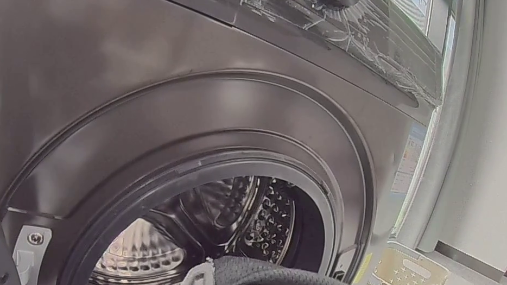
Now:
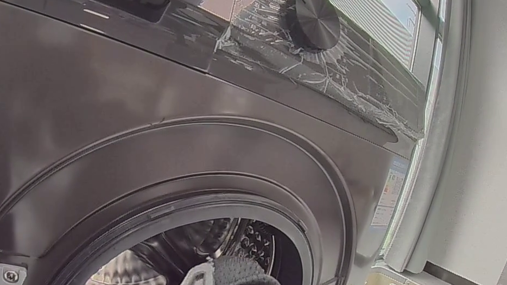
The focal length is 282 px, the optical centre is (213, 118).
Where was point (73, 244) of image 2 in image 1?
[98, 203]
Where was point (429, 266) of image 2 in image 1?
[440, 245]
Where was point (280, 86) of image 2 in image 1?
[303, 42]
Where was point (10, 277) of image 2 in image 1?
[35, 239]
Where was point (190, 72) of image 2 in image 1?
[216, 25]
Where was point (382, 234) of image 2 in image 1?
[398, 206]
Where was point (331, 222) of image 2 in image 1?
[353, 186]
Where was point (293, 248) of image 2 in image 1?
[315, 210]
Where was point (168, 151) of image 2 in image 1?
[194, 105]
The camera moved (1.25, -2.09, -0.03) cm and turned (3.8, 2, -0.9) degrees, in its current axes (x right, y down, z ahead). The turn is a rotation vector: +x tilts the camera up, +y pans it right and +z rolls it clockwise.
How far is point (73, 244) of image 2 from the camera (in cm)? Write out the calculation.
Same point in image 1: (98, 203)
Lens distortion: too large to triangulate
Depth by eye ≈ 19.1 cm
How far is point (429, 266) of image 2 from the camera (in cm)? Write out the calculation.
Same point in image 1: (440, 245)
Lens distortion: too large to triangulate
Depth by eye ≈ 173.8 cm
